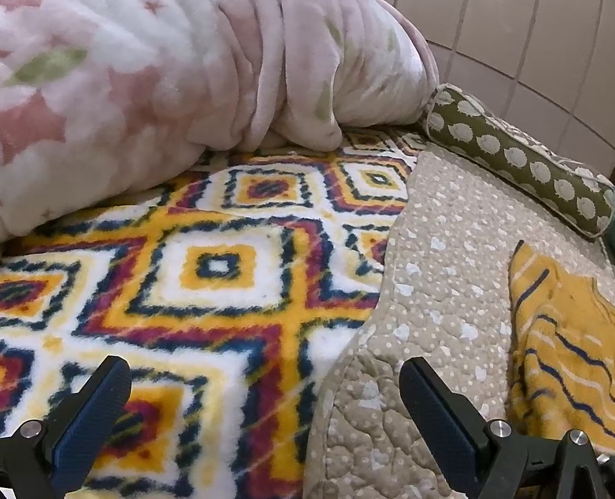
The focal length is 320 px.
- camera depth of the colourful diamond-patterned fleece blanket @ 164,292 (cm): 18.7
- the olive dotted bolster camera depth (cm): 44.4
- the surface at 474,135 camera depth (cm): 47.5
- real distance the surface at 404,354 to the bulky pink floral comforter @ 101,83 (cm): 26.0
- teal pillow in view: Nope.
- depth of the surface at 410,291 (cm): 22.4
